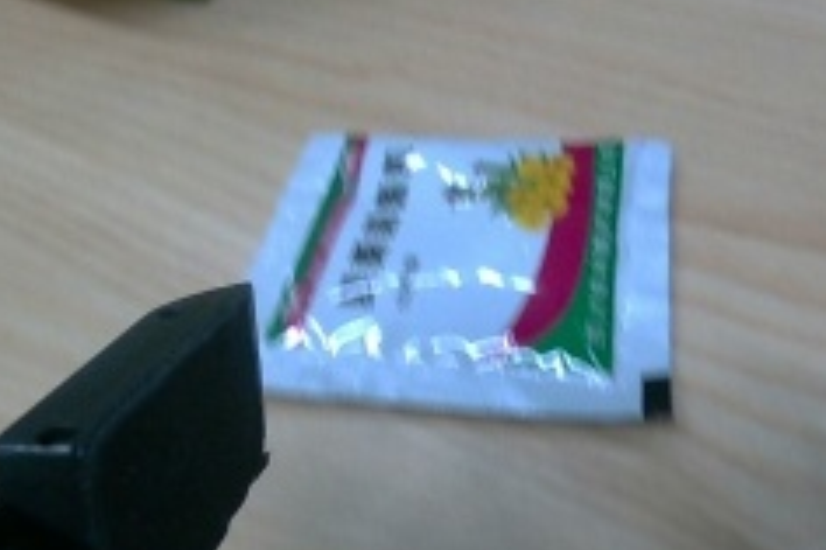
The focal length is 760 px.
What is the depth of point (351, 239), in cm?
15.6
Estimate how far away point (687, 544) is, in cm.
12.0
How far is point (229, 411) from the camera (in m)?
0.081
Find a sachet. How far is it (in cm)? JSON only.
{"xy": [463, 275], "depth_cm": 14.6}
